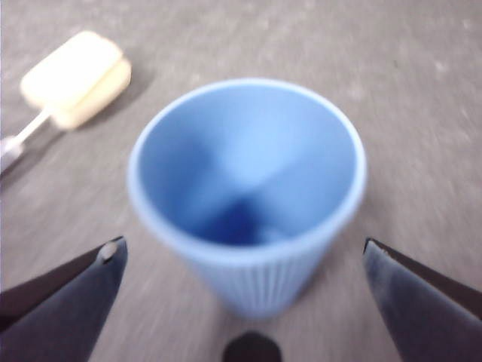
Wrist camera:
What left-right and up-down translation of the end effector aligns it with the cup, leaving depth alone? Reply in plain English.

1 mm to the right and 2 mm up to line up with the cup.

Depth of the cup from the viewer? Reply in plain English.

About 181 mm from the camera.

